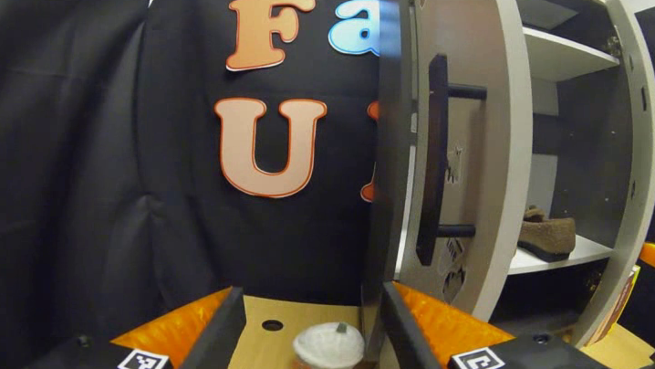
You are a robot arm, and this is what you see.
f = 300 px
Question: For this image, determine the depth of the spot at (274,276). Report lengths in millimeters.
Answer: 908 millimeters.

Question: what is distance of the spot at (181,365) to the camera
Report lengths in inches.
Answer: 2.8 inches.

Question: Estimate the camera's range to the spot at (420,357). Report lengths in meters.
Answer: 0.081 meters.

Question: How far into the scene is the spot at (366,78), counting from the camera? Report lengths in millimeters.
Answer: 784 millimeters.

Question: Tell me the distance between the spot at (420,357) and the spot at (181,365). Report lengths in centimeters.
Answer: 8.0 centimeters.

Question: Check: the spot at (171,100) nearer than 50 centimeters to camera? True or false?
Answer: False.

